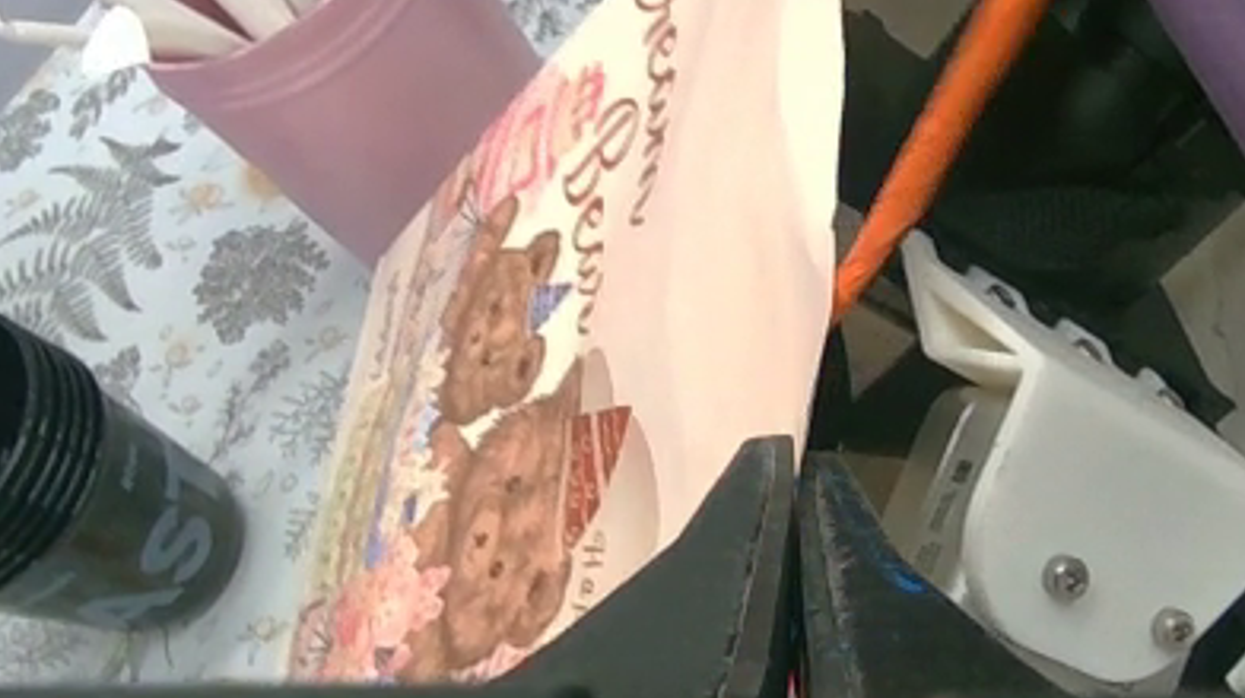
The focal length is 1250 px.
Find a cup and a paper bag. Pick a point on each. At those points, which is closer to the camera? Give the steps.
Cup: at (11, 502), depth ≈ 35.3 cm
Paper bag: at (595, 315), depth ≈ 21.2 cm
Compare the depths: 21.2 < 35.3
Closer to the camera: paper bag
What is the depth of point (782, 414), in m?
0.144
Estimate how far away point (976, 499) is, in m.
0.163
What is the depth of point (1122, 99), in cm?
20.0
